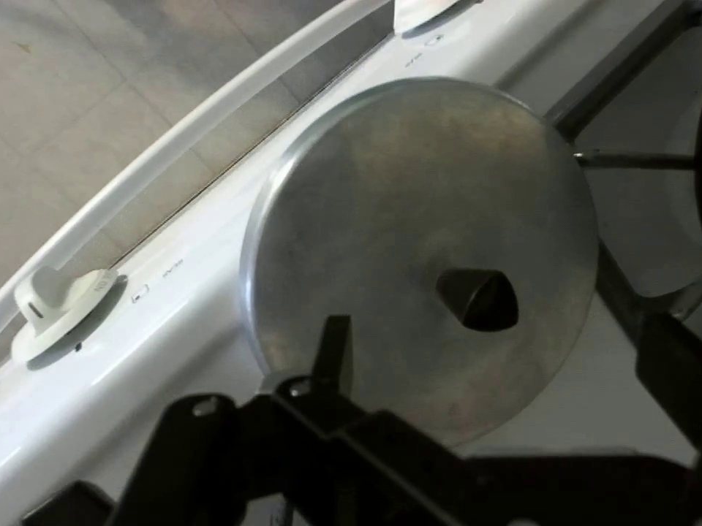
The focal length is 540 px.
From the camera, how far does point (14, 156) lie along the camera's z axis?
3.320 feet

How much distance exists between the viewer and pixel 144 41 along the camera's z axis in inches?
40.78

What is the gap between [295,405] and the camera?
4.35 inches

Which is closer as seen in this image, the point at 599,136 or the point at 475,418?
the point at 475,418

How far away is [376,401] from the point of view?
0.21 metres

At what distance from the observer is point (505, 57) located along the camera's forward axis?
0.24 m

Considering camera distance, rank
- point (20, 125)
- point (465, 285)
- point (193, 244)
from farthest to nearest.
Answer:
point (20, 125) > point (193, 244) > point (465, 285)

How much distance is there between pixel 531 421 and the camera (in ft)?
0.88

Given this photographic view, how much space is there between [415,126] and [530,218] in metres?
0.06

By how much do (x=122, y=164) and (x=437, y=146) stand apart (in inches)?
39.14

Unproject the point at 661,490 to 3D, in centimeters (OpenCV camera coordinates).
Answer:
(5.0, 3.7, 8.2)

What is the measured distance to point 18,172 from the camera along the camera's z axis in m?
1.02

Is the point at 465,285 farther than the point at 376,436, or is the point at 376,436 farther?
the point at 465,285

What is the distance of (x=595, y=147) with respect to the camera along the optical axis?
26.4 centimetres

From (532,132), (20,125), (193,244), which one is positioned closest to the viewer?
(532,132)

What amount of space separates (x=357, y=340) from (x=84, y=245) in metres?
0.23

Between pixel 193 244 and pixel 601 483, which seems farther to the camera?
pixel 193 244

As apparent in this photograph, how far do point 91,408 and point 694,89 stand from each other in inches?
12.70

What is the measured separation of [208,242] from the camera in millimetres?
245

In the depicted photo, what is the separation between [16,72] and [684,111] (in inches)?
42.14

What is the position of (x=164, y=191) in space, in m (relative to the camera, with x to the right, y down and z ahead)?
(-0.363, -0.141, 1.090)

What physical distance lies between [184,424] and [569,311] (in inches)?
6.82

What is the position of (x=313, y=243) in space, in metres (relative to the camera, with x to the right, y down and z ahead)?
(-0.013, -0.007, 0.194)
